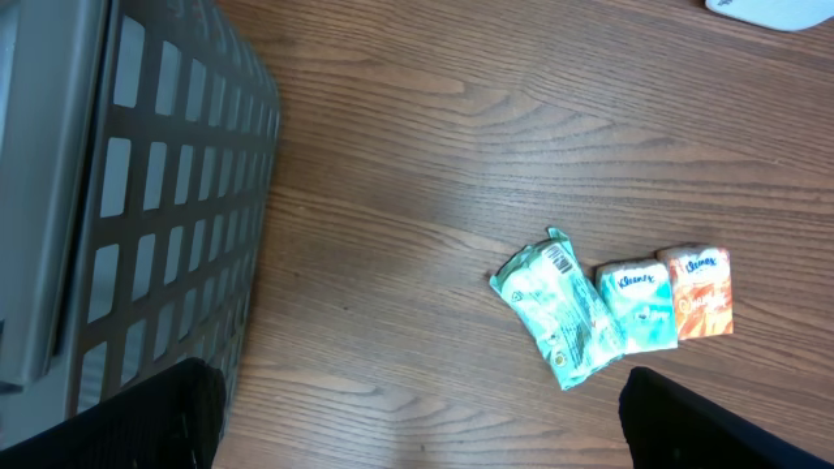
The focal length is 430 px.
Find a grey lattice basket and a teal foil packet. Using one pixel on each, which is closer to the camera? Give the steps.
Grey lattice basket: at (160, 235), depth ≈ 17.0 cm
Teal foil packet: at (540, 282), depth ≈ 35.7 cm
Depths: 17.0 < 35.7
Closer: grey lattice basket
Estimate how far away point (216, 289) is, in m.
0.258
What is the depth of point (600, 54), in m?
0.354
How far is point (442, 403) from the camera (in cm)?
39.9
